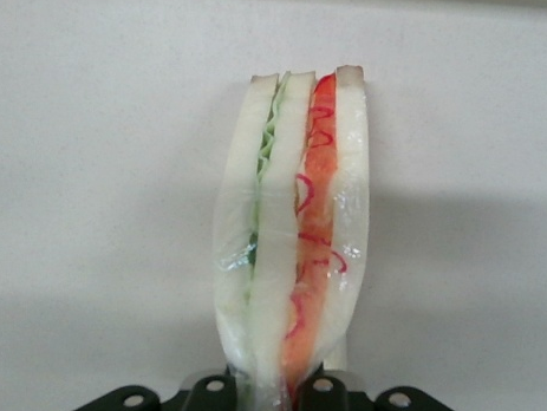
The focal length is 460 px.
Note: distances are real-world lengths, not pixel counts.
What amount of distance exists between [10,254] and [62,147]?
59mm

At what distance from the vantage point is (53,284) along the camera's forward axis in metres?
0.231

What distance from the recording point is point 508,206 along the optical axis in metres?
0.207

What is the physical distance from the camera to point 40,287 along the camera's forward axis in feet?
0.761

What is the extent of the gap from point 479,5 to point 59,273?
23.0cm

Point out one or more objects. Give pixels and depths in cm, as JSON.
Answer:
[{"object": "tray", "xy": [78, 150], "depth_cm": 21.8}, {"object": "sandwich", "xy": [291, 233], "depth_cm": 13.2}]

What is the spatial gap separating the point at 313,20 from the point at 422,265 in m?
0.123

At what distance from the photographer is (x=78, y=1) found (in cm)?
20.5

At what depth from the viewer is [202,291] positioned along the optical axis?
0.226 metres

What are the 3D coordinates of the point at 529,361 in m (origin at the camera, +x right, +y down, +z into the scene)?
(0.130, 0.080, 0.220)

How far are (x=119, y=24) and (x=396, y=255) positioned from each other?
0.534 feet

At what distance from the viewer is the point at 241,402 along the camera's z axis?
12.7 cm

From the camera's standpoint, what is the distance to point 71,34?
208mm

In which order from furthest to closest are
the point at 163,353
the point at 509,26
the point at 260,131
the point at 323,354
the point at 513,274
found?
the point at 163,353, the point at 513,274, the point at 509,26, the point at 260,131, the point at 323,354

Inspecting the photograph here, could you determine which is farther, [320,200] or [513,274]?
[513,274]

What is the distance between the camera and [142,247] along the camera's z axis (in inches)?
8.83

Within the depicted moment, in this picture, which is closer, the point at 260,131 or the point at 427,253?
the point at 260,131

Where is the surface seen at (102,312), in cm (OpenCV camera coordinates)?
(-8.3, 5.2, 23.2)
